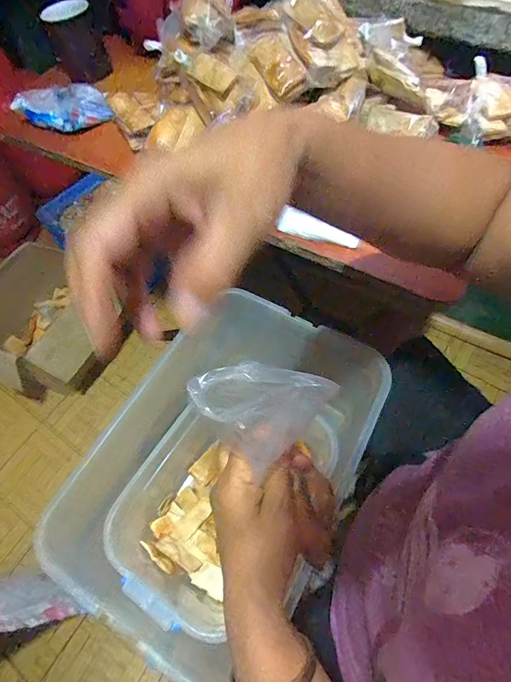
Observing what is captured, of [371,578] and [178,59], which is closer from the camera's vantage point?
[371,578]

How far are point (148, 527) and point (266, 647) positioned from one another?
0.487 metres

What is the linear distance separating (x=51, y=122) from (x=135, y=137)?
16.5cm

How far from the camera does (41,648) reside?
0.866 metres

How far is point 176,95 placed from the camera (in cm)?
56.8

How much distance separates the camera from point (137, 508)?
663 mm

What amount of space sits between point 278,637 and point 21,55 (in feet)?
5.155

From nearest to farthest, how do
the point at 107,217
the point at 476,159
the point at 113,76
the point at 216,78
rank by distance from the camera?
the point at 107,217, the point at 476,159, the point at 216,78, the point at 113,76

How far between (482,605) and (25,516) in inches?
43.58

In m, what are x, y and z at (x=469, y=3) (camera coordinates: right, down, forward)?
(0.297, -0.468, 0.520)

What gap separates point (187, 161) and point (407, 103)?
17.59 inches

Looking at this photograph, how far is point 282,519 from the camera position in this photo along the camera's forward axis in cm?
25.9

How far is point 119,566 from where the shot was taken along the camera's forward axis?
1.659ft

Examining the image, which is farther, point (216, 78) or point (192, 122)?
point (192, 122)

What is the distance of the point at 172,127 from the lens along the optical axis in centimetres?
51.5

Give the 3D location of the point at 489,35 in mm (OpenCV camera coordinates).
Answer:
(324, -425, 522)

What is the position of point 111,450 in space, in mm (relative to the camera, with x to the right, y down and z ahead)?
(-240, 182, 624)

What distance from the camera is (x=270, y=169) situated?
0.581 feet

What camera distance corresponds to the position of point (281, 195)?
0.585ft

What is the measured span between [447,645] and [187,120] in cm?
60.1

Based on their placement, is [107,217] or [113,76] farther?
[113,76]

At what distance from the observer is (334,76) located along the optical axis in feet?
1.545

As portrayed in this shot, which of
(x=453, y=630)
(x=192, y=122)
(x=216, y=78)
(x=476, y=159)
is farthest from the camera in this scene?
(x=192, y=122)
